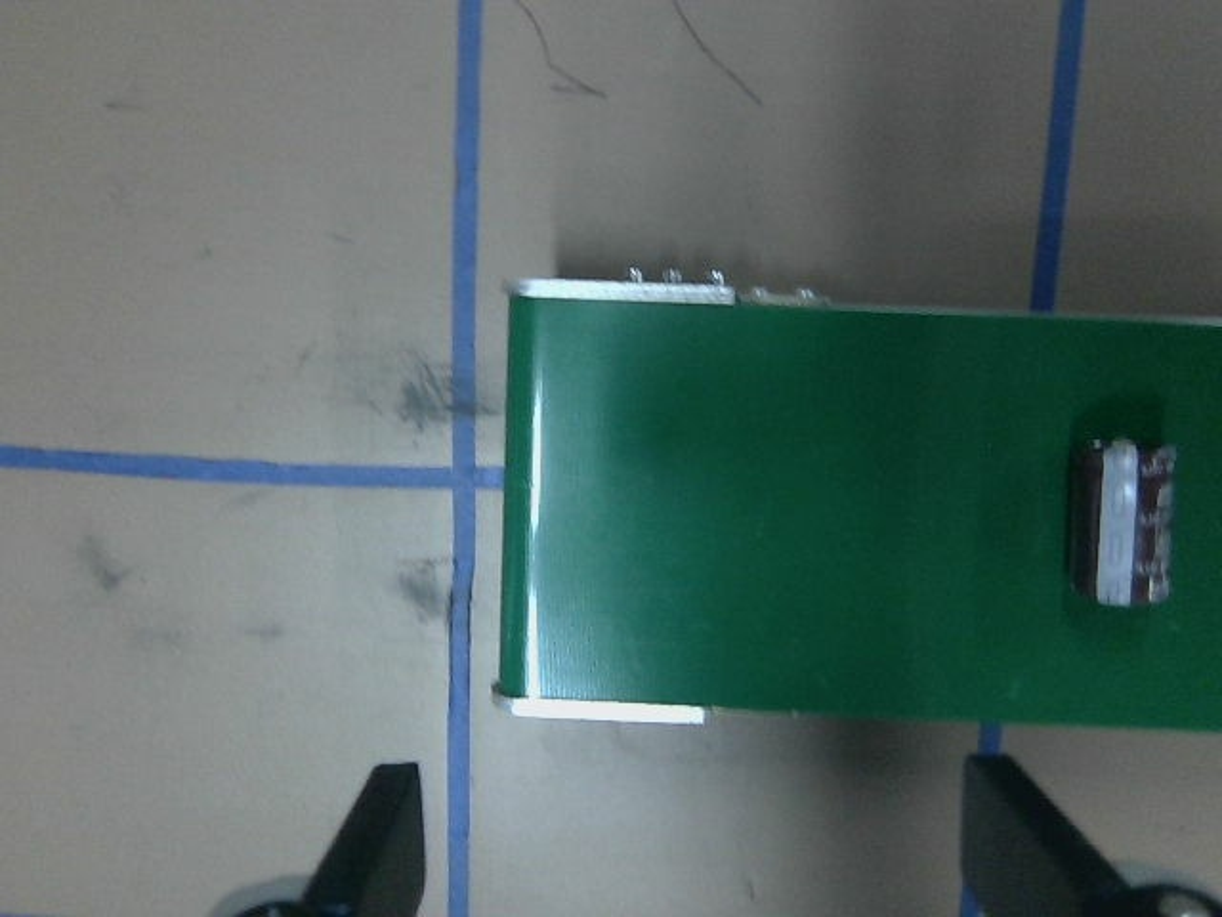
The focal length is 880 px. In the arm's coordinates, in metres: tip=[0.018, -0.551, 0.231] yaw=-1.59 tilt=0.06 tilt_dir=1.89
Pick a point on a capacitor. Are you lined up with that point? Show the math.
Capacitor: pixel (1121, 491)
Spot straight below the gripper: (676, 575)
Gap right in the picture: about 0.142 m
Gap up in the picture: about 0.031 m
Picture right, in the arm's axes = (cos(yaw), sin(yaw)) = (cos(-1.59), sin(-1.59)) = (-0.019, -1.000)
Picture up, in the arm's axes = (-sin(yaw), cos(yaw)) = (1.000, -0.019)
Move = gap right * picture right + gap up * picture up = 0.142 * (-0.019, -1.000) + 0.031 * (1.000, -0.019) = (0.028, -0.143) m
Goal = tip + move = (0.018, -0.551) + (0.028, -0.143) = (0.046, -0.694) m
Length of the move = sqrt(0.028^2 + (-0.143)^2) = 0.146 m
Lined up (within 0.02 m)? 0.146 >= 0.02, so no
